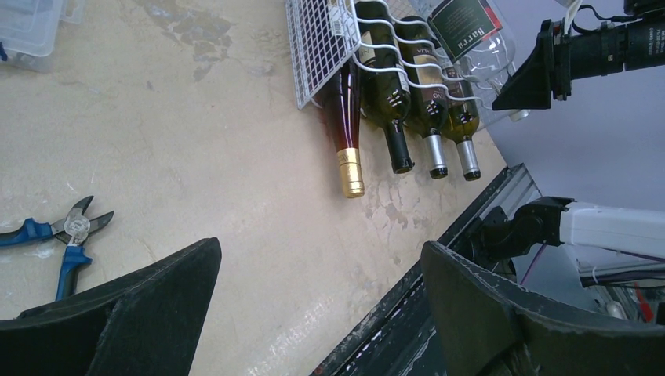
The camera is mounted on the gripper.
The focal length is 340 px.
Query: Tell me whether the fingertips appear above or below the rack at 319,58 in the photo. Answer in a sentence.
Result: In the photo, the fingertips are below the rack at 319,58.
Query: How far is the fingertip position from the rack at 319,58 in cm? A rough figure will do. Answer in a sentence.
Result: Measured at the fingertips, my distance to the rack at 319,58 is 35 centimeters.
